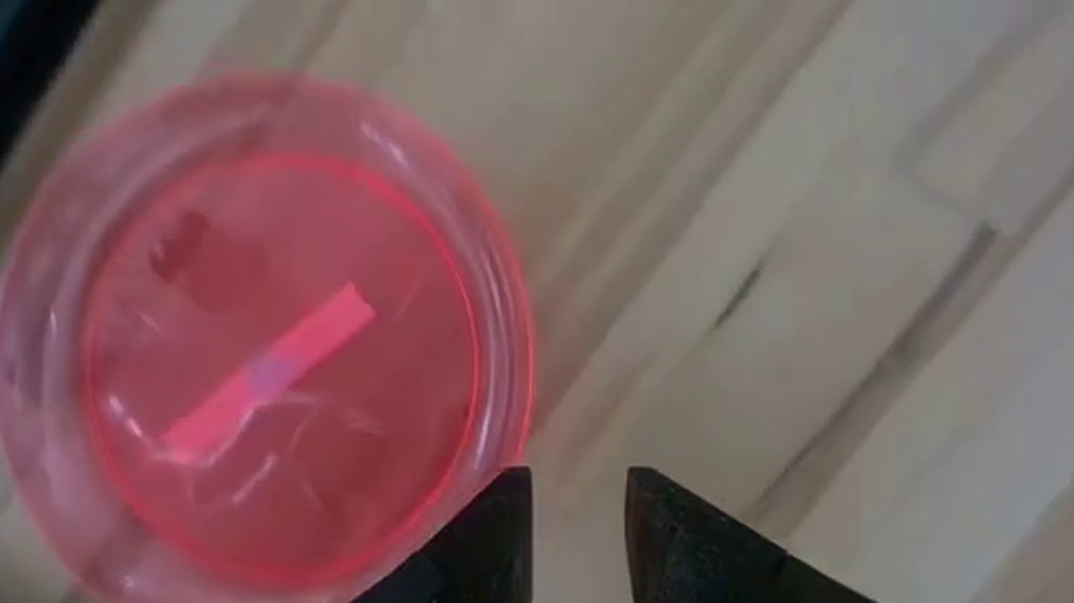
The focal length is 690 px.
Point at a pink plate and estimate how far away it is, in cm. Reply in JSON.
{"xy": [260, 361], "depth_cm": 19.3}
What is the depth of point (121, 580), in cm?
20.0
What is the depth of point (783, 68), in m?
0.173
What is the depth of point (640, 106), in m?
0.178
